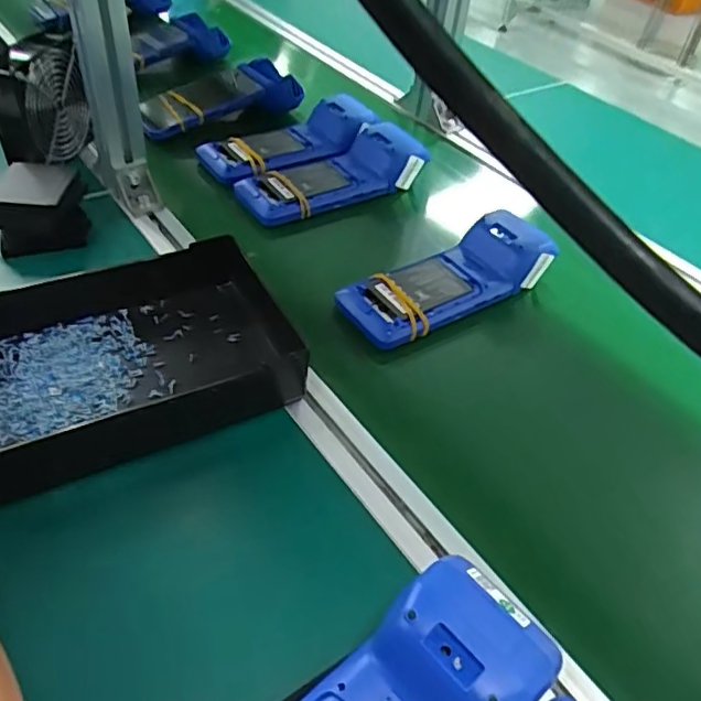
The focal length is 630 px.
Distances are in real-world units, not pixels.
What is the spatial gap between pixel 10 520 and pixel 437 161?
2.500 ft

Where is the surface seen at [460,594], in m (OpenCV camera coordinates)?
(0.058, 0.129, 0.333)

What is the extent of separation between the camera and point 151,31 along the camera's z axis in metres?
0.880

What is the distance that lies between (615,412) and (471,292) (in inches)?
11.91

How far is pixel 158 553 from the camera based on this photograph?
451 mm

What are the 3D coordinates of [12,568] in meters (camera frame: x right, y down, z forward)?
(-0.224, 0.144, 0.416)

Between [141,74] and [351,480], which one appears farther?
[141,74]

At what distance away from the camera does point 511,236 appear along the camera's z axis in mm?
624

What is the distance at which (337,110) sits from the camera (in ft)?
2.596

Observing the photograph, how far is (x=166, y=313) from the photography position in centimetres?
53.7

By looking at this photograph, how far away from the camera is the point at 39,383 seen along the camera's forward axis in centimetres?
46.7

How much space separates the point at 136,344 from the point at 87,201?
22.8 centimetres

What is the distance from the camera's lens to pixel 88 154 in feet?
2.393

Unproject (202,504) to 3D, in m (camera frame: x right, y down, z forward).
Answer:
(-0.107, 0.111, 0.454)

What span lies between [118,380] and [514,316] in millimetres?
403

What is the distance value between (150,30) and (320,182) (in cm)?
40.4

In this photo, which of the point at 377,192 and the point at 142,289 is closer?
the point at 142,289

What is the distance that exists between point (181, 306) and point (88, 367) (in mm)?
96

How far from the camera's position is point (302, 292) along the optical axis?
0.813 m

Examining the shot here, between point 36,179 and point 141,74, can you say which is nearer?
point 36,179

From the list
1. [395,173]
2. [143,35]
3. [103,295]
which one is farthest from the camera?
[143,35]

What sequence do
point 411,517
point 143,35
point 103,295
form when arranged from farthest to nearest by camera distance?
point 143,35
point 103,295
point 411,517

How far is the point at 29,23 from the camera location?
1.023 m
